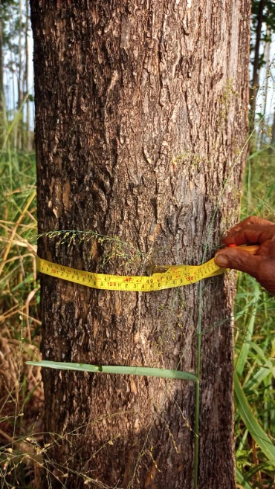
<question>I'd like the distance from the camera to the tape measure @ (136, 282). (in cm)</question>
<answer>83.9</answer>
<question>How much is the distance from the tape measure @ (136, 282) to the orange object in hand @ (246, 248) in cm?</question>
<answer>15.7</answer>
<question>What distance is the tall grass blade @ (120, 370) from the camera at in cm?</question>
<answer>84.3</answer>
